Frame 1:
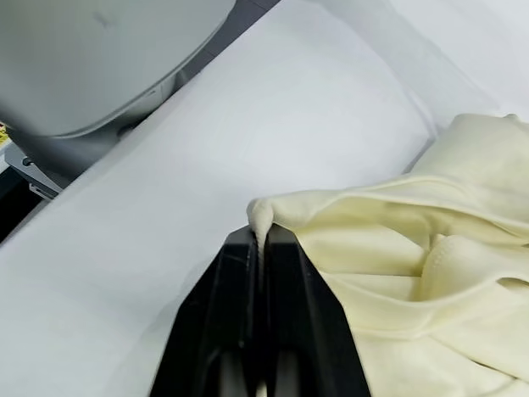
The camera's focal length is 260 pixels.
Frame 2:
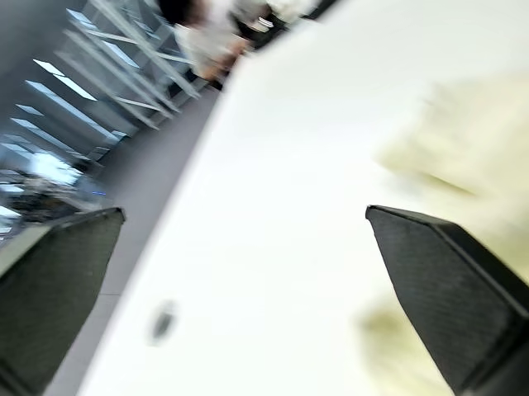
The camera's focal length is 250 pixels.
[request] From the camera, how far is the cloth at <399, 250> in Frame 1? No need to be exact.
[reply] That's 0.11 m.
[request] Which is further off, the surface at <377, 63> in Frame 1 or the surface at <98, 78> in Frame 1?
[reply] I'd go with the surface at <377, 63> in Frame 1.
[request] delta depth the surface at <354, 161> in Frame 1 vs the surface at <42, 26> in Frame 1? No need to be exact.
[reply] 0.09 m behind.
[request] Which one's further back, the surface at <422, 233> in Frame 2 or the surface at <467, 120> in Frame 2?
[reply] The surface at <467, 120> in Frame 2 sits farther back.
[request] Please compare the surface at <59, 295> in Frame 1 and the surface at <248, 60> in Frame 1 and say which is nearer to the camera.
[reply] The surface at <59, 295> in Frame 1, I think.
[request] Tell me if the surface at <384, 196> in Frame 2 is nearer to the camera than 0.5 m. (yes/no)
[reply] yes
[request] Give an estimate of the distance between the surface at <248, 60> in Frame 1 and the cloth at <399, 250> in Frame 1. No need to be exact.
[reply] It's about 0.15 m.
